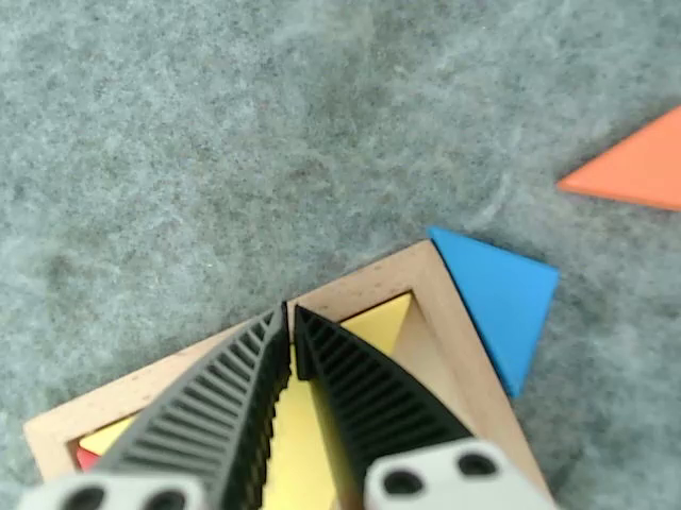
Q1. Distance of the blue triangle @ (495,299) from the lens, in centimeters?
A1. ~11.4 centimeters

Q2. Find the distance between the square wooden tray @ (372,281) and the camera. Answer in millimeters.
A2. ~119 millimeters

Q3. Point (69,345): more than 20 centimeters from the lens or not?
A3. no

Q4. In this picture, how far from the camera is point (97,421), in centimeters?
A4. ~12.9 centimeters

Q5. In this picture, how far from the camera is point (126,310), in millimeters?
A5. ~129 millimeters

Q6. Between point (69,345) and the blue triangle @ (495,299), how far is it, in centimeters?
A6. ~11.3 centimeters

